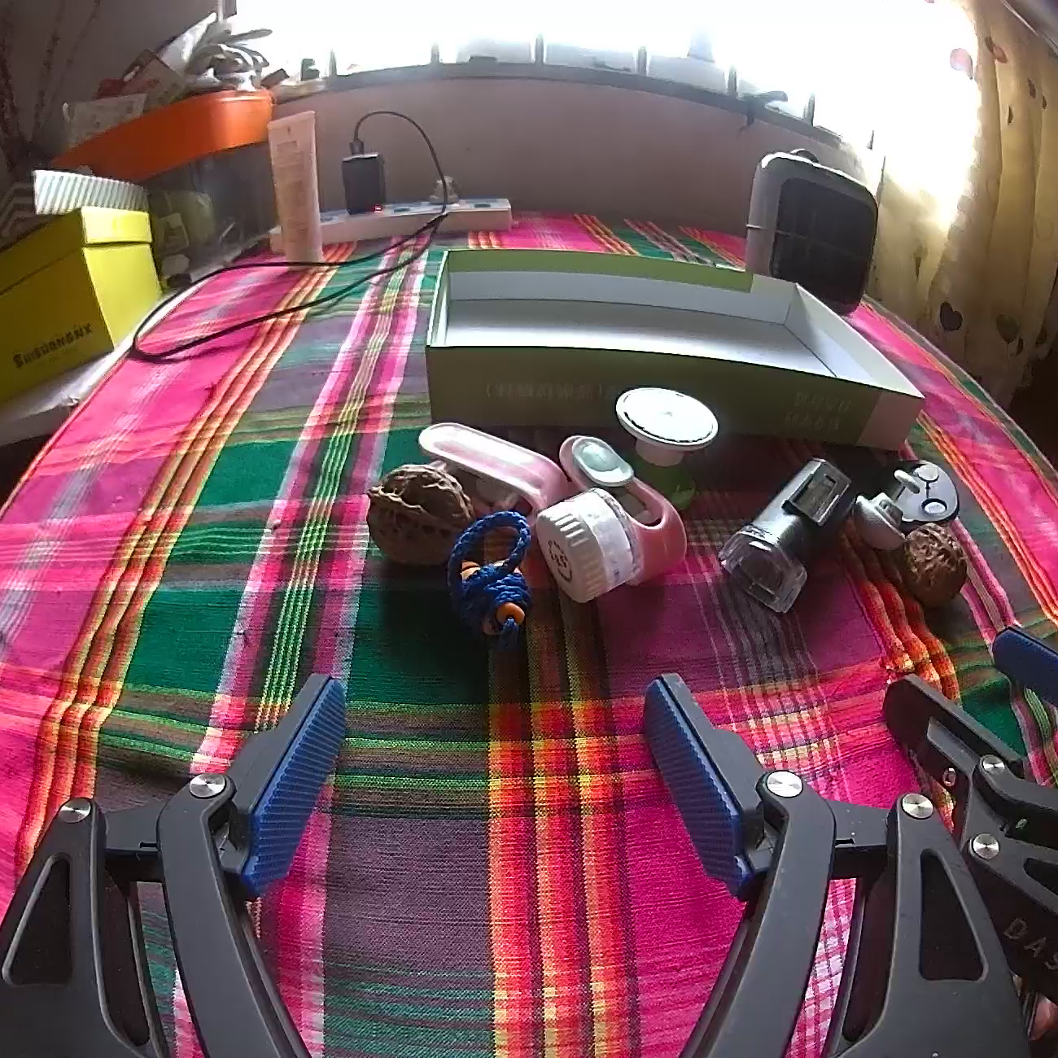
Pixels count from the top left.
Operator: Which of the beige tube or the walnut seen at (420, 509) would a ball rolled straight from the camera at constant speed hit first, if aimed at each in turn?
(A) the beige tube (B) the walnut
Robot: B
Operator: If the walnut were put where the beige tube is and the beige tube where the walnut is, would the beige tube be moving away from the camera?
(A) no (B) yes
Robot: A
Operator: Ranking the objects by how close they appear to the image's bottom edge, closest first, does the walnut rank above the beige tube?
(A) no (B) yes
Robot: B
Operator: A scan reads the image's pixels row by row starting from the top. Which does it reach first, the walnut or the beige tube?
(A) the beige tube (B) the walnut
Robot: A
